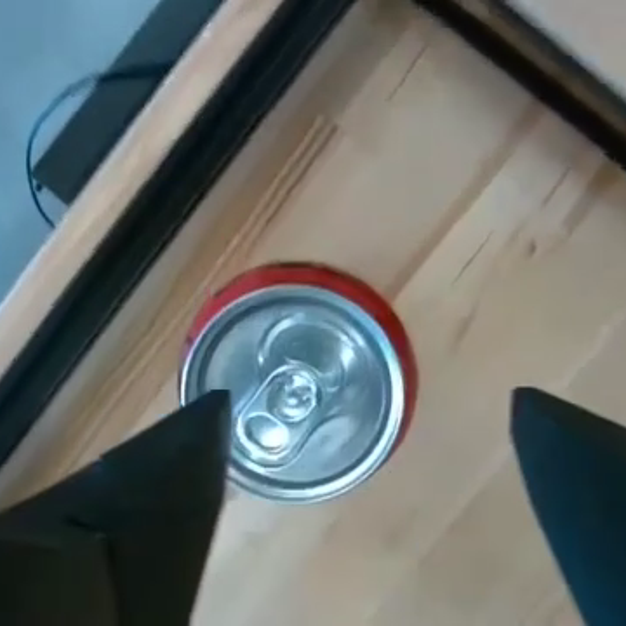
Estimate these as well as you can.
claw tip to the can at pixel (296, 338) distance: 3 cm
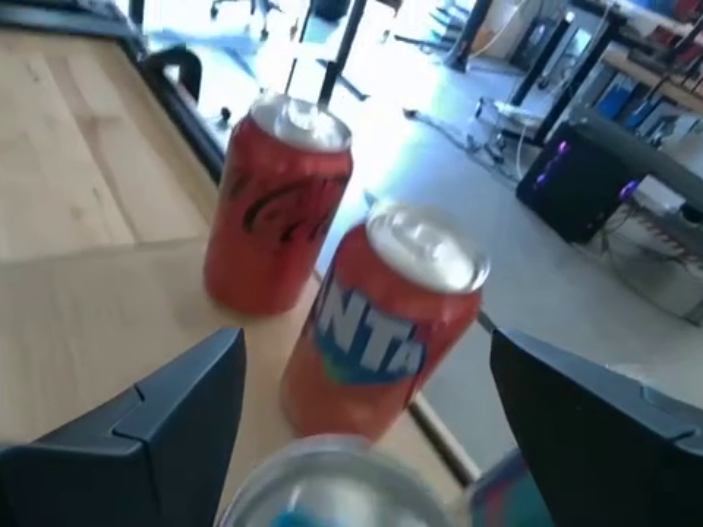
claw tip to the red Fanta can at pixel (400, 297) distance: 7 cm
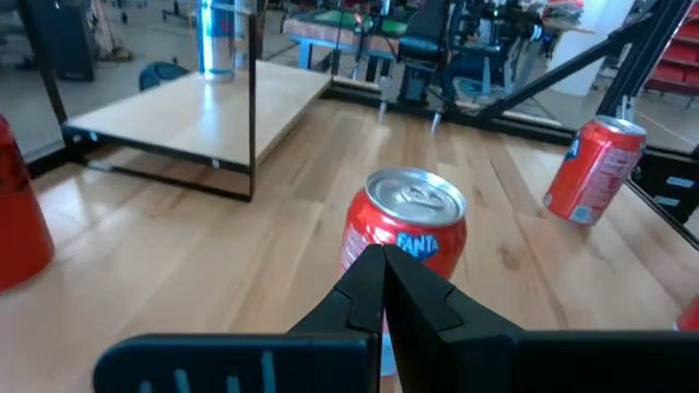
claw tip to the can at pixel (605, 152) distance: 38 cm
